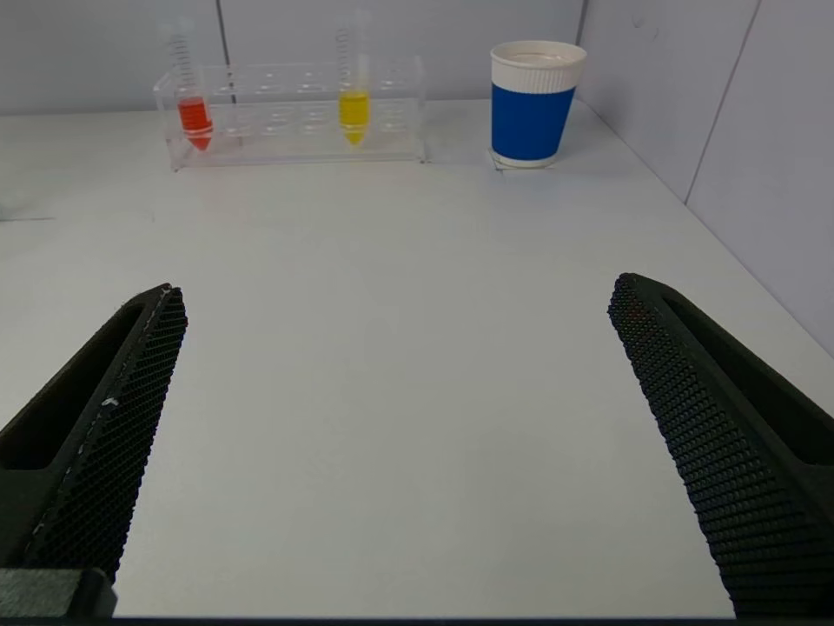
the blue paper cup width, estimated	0.063 m
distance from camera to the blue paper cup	0.440 m
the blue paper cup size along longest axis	0.107 m
